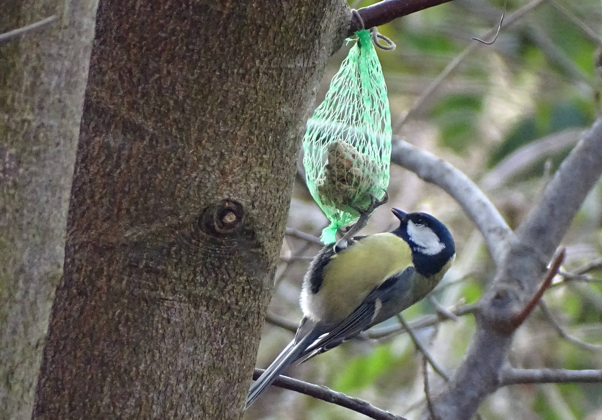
**Can you estimate how long the green mesh net bag is? I need it in centimetres. Round it.**
about 11 cm

**Can you estimate how long the great tit bird is? I need it in centimetres. Round it.**
about 15 cm

**How wide is the great tit bird, for grasping purposes? I need it in centimetres. Round it.**
about 5 cm

**The green mesh net bag less wide than 7.8 cm?**
yes

**Let me check the distance from the great tit bird at (x=365, y=287) to the green mesh net bag at (x=350, y=140). I need it in centimetres. Round it.**
about 10 cm

**What's the camera's distance to the green mesh net bag? I need it in centimetres. Round it.**
about 53 cm

